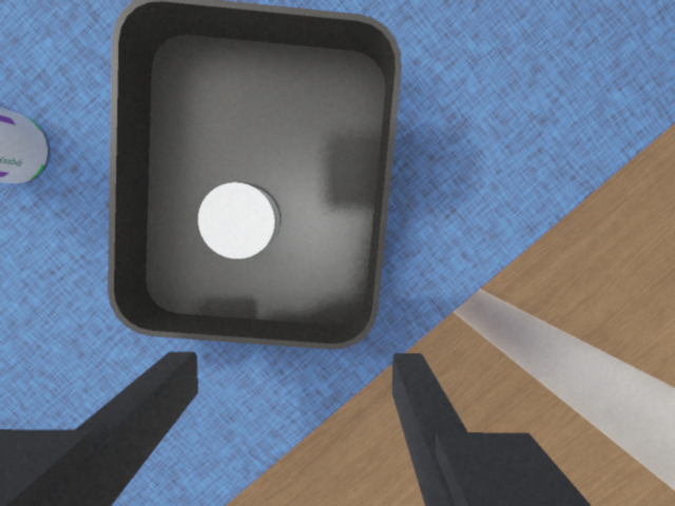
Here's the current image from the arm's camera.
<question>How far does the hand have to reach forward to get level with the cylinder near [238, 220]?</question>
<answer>106 millimetres</answer>
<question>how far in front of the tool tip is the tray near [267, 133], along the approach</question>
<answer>139 millimetres</answer>
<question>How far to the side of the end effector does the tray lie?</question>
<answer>left by 36 millimetres</answer>
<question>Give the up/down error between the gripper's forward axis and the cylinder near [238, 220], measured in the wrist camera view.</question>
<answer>up by 64 millimetres</answer>
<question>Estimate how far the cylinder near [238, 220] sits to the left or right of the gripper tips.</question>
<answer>left by 51 millimetres</answer>
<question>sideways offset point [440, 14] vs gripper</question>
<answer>right by 97 millimetres</answer>
